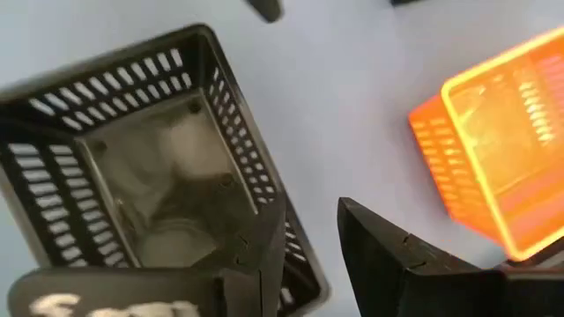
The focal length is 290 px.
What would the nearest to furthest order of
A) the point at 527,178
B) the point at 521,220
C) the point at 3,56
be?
1. the point at 3,56
2. the point at 521,220
3. the point at 527,178

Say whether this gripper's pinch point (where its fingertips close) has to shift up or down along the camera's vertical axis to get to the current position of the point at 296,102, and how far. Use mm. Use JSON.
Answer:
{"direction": "up", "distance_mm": 56}

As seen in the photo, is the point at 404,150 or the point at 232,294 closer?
the point at 232,294

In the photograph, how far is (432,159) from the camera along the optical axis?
0.196m

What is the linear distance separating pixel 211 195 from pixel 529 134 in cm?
24.4

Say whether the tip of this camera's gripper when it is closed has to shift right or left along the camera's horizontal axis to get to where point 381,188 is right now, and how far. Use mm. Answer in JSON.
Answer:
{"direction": "right", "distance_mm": 57}

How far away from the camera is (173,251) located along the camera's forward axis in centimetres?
16.5

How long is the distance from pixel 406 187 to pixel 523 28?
0.543 ft

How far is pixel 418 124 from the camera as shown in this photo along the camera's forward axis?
7.65 inches

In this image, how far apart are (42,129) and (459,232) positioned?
0.268 metres

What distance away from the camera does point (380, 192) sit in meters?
0.195

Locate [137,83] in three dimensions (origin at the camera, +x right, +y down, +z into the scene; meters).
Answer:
(-0.075, -0.040, 0.147)

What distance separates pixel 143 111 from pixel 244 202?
0.264 feet

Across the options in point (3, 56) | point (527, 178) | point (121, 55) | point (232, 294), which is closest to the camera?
point (232, 294)

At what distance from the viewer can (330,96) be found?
0.191 m

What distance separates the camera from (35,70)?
0.158 m

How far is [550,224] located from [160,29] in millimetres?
267

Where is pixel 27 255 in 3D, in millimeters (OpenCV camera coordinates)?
(-138, 51, 153)

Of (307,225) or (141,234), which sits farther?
(307,225)

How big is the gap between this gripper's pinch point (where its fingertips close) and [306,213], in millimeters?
77

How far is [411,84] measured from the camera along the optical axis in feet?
0.669

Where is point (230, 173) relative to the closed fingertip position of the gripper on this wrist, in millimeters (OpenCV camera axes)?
(-43, -10, 66)

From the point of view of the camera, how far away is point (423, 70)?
0.206 m

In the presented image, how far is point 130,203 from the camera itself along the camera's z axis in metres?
0.162

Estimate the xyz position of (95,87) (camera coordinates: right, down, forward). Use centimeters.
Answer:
(-9.0, -3.5, 13.6)

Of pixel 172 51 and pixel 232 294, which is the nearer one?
pixel 232 294

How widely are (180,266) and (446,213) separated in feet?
0.608
